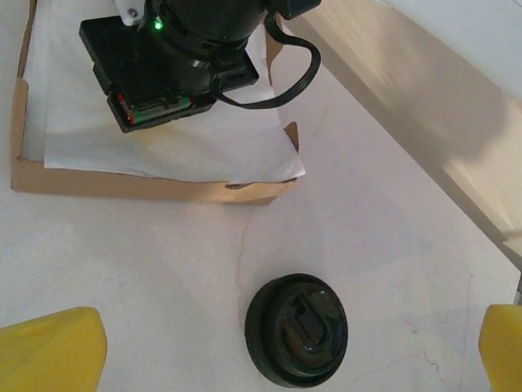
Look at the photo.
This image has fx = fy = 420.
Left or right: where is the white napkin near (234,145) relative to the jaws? left
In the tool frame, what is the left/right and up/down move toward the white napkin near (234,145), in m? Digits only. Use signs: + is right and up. [-0.046, -0.060]
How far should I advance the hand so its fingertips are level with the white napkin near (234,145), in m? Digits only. 0.256
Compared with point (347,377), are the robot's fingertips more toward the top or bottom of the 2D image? top
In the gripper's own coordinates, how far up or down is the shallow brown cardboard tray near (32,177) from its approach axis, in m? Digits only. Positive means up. -0.050
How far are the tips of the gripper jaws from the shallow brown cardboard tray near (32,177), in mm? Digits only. 250
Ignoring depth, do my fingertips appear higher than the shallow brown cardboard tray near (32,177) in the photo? no
